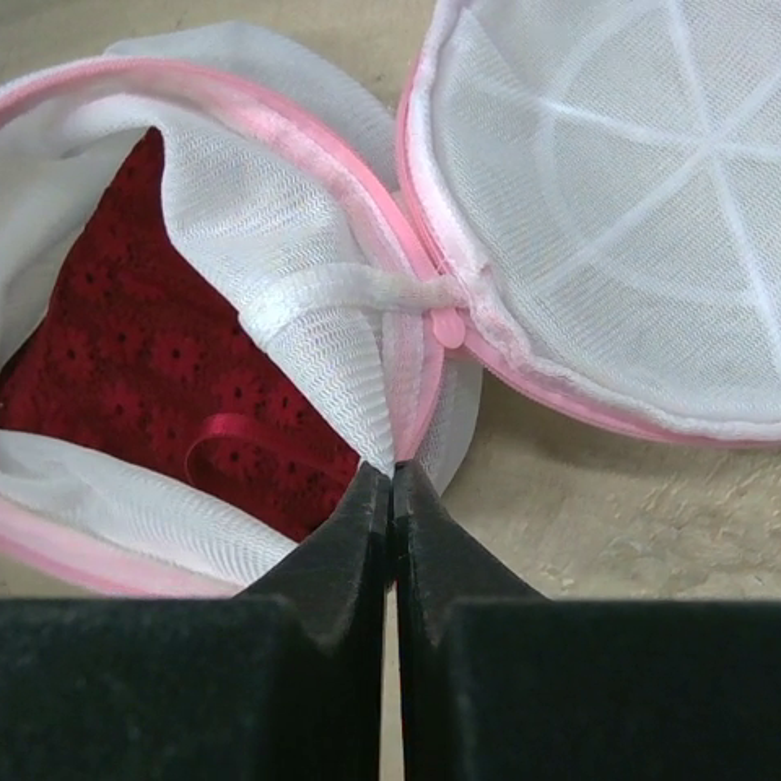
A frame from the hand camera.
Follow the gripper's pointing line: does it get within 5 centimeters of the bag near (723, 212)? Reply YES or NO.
NO
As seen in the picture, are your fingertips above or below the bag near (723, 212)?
below
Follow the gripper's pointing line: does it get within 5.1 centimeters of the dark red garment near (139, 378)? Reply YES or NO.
NO
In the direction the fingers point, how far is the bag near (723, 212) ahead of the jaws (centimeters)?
7.3 centimeters
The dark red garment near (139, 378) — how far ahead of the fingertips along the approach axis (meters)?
0.055 meters
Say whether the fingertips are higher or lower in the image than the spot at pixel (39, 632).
higher
